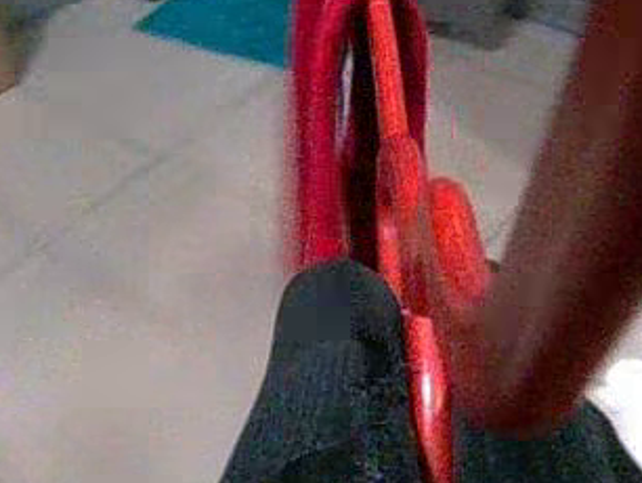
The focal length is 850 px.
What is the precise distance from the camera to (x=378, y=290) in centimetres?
8.1

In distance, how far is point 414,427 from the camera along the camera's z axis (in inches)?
2.62

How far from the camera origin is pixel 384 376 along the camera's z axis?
0.070 metres

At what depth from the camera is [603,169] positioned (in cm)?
6.0

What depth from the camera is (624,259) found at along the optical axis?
62 millimetres

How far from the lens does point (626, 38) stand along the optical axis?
0.189ft

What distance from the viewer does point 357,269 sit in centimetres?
8.5

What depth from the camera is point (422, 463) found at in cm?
6.5
